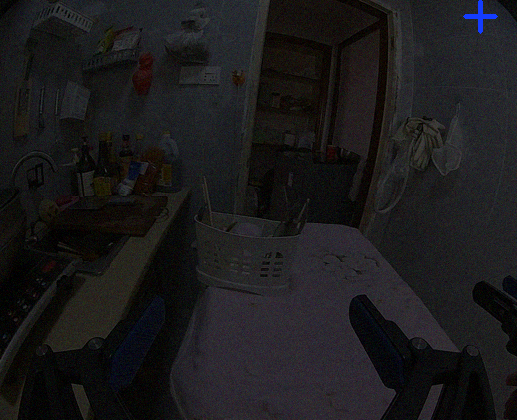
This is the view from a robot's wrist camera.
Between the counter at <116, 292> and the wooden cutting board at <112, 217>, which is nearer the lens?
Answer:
Pretty sure it's the counter.
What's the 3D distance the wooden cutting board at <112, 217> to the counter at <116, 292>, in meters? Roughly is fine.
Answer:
About 0.29 meters, straight-line.
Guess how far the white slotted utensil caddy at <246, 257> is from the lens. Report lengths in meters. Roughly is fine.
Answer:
About 0.37 meters.
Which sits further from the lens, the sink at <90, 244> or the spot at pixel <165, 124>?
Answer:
I'd go with the spot at pixel <165, 124>.
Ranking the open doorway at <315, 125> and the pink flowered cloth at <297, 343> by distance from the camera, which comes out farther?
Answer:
The open doorway is further.
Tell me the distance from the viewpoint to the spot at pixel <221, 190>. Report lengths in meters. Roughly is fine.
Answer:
The spot at pixel <221, 190> sits about 0.99 meters away.
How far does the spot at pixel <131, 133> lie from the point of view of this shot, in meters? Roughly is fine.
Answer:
Looks like 0.83 meters.
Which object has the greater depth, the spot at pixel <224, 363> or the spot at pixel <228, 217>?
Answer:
The spot at pixel <228, 217> is the more distant one.
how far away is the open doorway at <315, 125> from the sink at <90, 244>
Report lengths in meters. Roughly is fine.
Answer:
roughly 2.14 meters
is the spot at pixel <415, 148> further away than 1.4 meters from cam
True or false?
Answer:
False
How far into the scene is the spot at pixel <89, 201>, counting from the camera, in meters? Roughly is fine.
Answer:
0.63 meters from the camera.
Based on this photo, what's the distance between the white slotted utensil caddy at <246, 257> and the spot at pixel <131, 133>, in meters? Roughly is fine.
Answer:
Around 0.83 meters, point to point.
